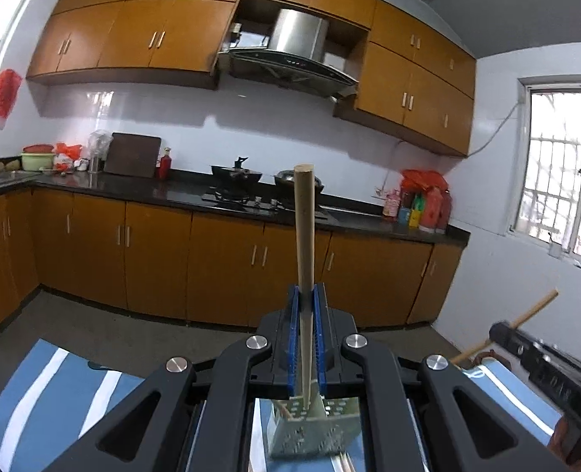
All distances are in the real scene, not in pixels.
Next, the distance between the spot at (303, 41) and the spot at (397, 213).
1.50 m
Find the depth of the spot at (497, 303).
1.35 m
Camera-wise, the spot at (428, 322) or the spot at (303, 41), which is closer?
the spot at (303, 41)
